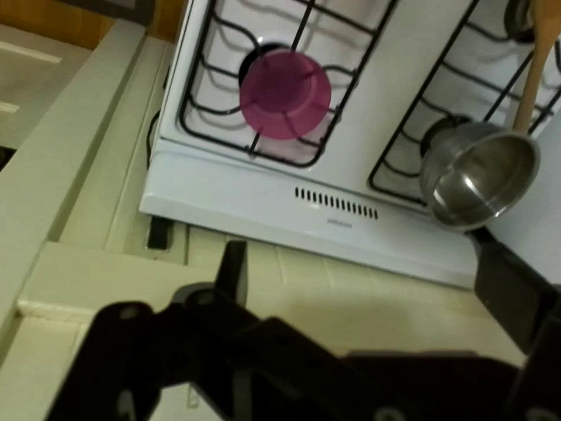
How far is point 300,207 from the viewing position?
67.3cm

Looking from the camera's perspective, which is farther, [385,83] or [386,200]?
[386,200]

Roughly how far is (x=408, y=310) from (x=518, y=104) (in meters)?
0.366

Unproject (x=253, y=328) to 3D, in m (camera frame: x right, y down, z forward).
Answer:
(-0.006, 0.026, 0.095)

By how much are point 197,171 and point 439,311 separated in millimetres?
445

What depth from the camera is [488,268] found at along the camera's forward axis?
0.499 feet

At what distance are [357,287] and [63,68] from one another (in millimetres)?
955

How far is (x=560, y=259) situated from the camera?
0.708 meters

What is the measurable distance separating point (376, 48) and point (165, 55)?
78.8 cm

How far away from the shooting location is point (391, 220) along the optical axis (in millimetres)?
741

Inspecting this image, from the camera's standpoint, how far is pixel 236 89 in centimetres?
62.4

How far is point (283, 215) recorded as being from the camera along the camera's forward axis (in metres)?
0.649

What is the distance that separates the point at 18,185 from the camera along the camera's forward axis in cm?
55.9

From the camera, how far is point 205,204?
0.601 meters

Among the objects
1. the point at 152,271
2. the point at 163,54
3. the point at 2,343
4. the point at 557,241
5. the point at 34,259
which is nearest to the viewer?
the point at 2,343

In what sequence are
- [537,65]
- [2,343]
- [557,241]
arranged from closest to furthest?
[2,343] < [537,65] < [557,241]

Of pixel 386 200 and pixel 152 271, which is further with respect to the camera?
pixel 386 200

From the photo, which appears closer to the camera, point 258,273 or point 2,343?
point 2,343

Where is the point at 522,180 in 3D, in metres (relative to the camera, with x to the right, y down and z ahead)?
(0.364, -0.045, 0.647)

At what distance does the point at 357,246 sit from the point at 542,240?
0.336m

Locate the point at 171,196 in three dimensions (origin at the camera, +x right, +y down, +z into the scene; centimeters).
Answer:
(-14.9, -1.9, 58.5)

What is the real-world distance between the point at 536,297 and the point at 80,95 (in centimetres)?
83.1

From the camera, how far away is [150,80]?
1.029 metres
